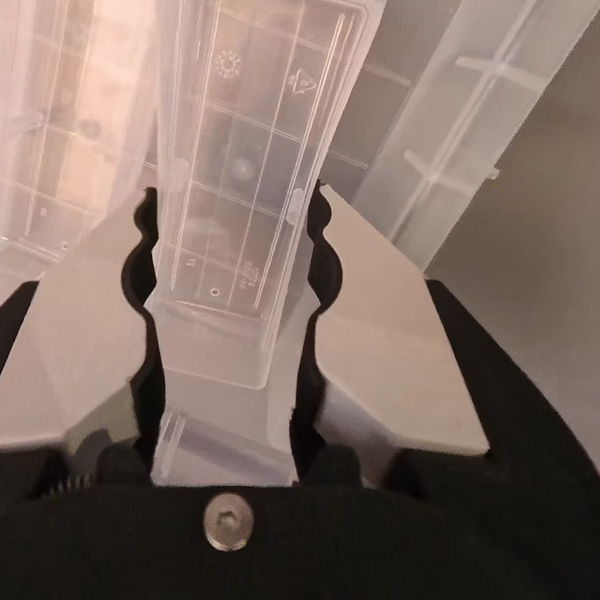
What's the 3D distance the spot at (62, 106) to the spot at (314, 452)?
Around 17.5cm

So how far is the spot at (112, 142) from the spot at (105, 301)?
Around 11.6cm

Estimate the distance from the camera to the spot at (112, 142).
Around 16.4cm

What distance separates the spot at (144, 365) from the spot at (71, 430)?
Around 1.5cm

Looking at this photo, what's the depth of the spot at (71, 430)?
Around 6.2cm

How far away does the spot at (117, 513) sit from the point where this was shot?
Around 5.2cm

I'd like the distance from the camera to the spot at (314, 452).
Around 17.1cm

